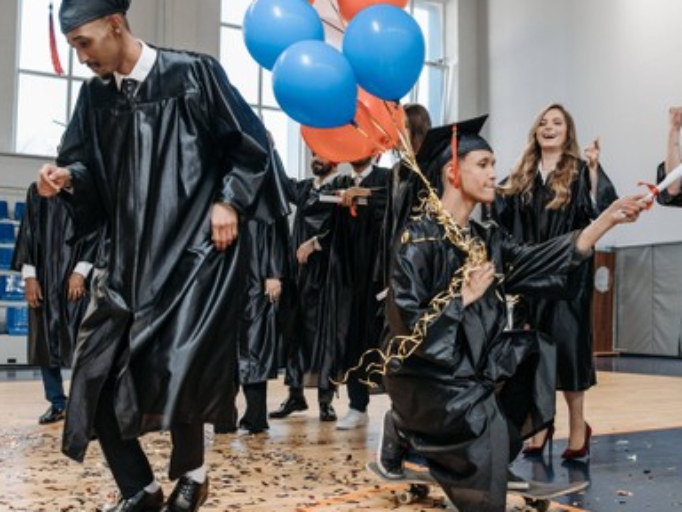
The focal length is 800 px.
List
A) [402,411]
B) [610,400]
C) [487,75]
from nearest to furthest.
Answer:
1. [402,411]
2. [610,400]
3. [487,75]

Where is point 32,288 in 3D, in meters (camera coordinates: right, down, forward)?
(-2.03, 0.22, 5.30)

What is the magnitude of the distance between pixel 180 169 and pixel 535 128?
1.97 metres

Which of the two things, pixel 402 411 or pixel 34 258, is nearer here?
pixel 402 411

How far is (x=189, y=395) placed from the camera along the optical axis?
7.70ft

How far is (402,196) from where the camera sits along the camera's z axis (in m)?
3.28

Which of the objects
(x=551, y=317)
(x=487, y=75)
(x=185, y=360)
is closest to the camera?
(x=185, y=360)

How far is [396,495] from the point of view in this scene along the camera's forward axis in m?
2.94

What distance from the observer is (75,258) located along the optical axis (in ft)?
17.1

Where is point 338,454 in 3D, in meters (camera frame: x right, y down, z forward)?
(-0.01, 0.98, 3.91)

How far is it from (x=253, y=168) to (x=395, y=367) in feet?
2.79

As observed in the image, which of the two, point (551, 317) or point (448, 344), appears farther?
point (551, 317)

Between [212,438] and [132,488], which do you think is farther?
[212,438]

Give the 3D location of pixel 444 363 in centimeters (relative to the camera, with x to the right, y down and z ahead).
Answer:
(35, 36, 269)

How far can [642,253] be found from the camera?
43.0 feet

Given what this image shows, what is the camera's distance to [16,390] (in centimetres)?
721

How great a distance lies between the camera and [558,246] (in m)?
2.92

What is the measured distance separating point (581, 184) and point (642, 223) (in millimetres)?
10127

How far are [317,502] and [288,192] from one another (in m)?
1.13

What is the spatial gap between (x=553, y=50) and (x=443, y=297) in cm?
1302

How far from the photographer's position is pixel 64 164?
2666 mm

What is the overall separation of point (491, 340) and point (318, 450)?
1511 millimetres

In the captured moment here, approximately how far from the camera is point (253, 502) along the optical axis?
2.89m
